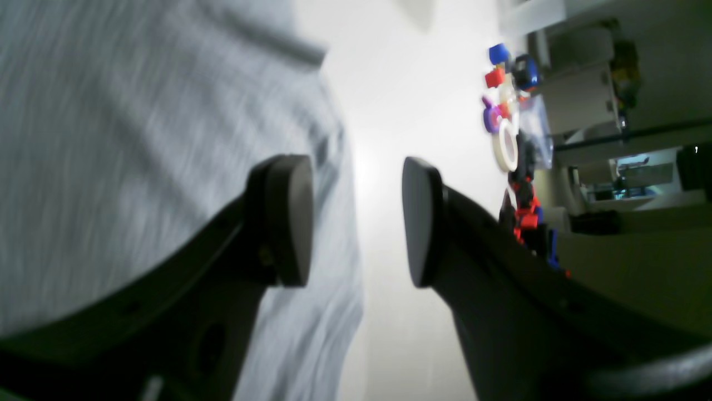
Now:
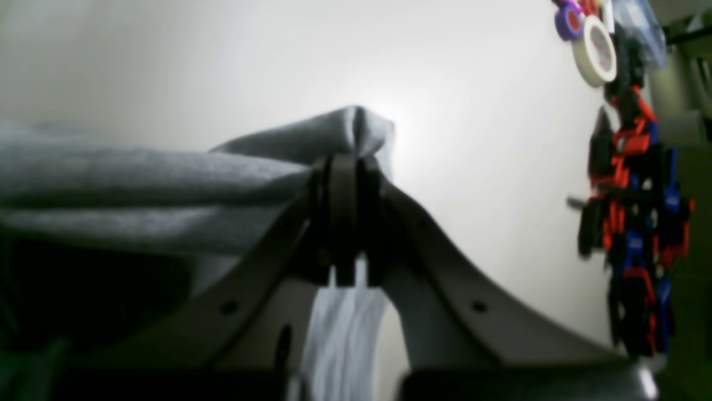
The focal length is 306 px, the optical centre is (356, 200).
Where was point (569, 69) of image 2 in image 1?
[488, 154]
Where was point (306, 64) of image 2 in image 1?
[315, 96]
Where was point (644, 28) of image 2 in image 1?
[539, 135]
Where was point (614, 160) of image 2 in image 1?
[515, 231]
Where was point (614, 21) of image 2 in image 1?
[518, 127]
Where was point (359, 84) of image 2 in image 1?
[352, 125]
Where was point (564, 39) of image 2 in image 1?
[487, 131]
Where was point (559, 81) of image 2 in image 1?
[482, 161]
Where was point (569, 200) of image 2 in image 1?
hidden
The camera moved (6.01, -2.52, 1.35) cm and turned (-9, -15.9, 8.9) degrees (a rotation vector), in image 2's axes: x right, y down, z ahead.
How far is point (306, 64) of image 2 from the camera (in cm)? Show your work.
Same point in image 1: (315, 96)
Lens distortion: small
With the camera's turn undone = (315, 96) rotated by (9, 15.9, -8.9) degrees = (380, 41)
Parallax in x = 380 - 306 = 74 px
Pixels from centre = 380 - 356 = 24 px
Depth = (focal length * move right - pixels from centre * move ahead) / parallax = (306 * 6.01 - 24 * 1.35) / 74 = (1839.06 - 32.4) / 74 = 1806.66 / 74 = 24.4 cm
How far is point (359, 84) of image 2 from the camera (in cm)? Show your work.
Same point in image 1: (352, 125)
Lens distortion: small
With the camera's turn undone = (352, 125) rotated by (9, 15.9, -8.9) degrees = (424, 63)
Parallax in x = 424 - 359 = 65 px
Pixels from centre = 424 - 356 = 68 px
Depth = (focal length * move right - pixels from centre * move ahead) / parallax = (306 * 6.01 - 68 * 1.35) / 65 = (1839.06 - 91.8) / 65 = 1747.26 / 65 = 26.9 cm
